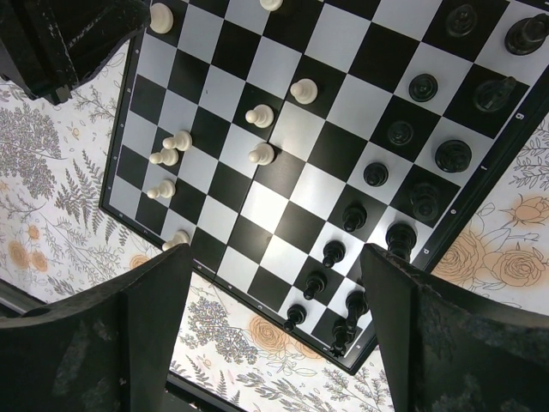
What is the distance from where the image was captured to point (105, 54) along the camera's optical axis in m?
0.20

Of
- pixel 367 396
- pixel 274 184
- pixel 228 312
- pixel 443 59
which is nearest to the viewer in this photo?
pixel 443 59

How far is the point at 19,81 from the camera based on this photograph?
159 millimetres

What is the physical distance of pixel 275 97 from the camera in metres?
0.23

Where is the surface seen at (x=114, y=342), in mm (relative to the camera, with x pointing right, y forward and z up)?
(-40, 82, -33)

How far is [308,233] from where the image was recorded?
252 mm

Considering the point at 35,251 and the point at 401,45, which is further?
the point at 35,251

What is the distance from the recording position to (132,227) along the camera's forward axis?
0.32m

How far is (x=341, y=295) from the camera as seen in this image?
0.26m

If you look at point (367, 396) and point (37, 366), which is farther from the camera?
point (367, 396)

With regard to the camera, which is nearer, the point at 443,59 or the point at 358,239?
the point at 443,59

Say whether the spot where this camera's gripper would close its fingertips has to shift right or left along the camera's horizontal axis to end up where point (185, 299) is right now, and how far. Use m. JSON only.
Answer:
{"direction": "left", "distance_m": 0.037}

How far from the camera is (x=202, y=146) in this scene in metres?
0.27

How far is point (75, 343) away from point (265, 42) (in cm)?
21.5

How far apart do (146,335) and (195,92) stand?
203 mm

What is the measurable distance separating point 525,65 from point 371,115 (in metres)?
0.08

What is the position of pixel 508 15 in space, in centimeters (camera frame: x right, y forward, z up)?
(12.2, 17.5, 10.2)

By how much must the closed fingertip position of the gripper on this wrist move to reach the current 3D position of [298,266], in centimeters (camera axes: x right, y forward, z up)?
(1.8, 11.4, -2.5)

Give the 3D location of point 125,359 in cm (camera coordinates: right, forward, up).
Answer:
(-4.0, 8.7, -3.9)

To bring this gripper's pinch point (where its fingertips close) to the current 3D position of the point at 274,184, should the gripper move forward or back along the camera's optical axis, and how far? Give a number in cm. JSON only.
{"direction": "forward", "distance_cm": 10.2}

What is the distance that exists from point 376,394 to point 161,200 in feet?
0.83

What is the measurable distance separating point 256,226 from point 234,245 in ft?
0.10

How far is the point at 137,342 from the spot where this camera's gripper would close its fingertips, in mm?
69

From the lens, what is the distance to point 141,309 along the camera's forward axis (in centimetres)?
9.6

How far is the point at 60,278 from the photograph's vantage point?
1.365ft

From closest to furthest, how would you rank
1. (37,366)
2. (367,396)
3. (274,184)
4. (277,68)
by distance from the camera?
(37,366), (277,68), (274,184), (367,396)
